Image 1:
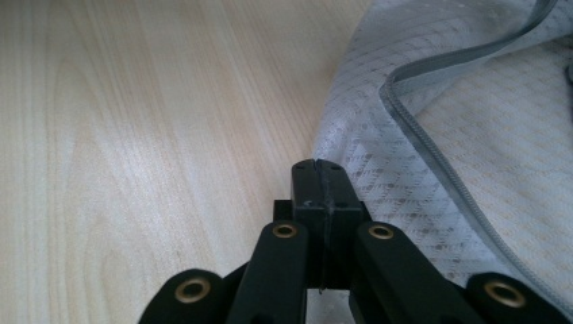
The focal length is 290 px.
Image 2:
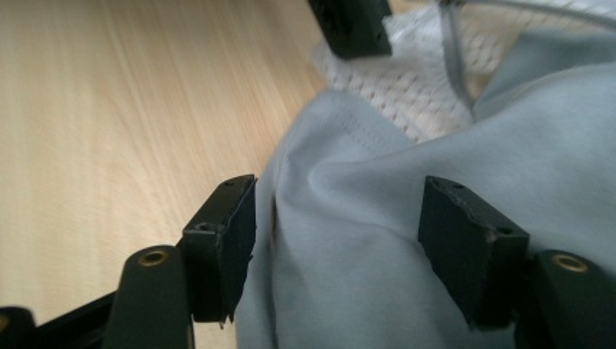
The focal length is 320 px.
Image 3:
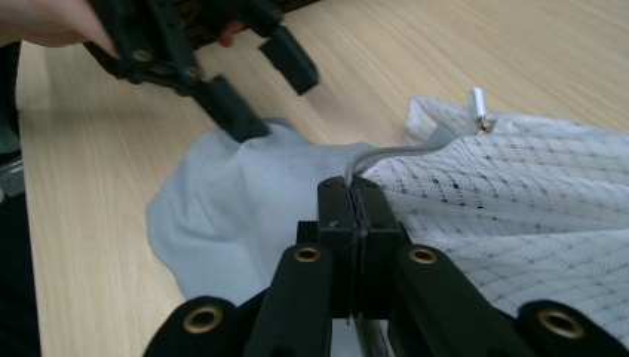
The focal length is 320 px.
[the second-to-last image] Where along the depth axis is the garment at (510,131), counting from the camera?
9.5 cm

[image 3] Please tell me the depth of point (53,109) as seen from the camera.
30.6 cm

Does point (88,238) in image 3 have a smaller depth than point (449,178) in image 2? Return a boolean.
false

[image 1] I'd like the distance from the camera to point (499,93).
13.1 cm

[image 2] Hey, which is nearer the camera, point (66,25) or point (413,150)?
point (413,150)

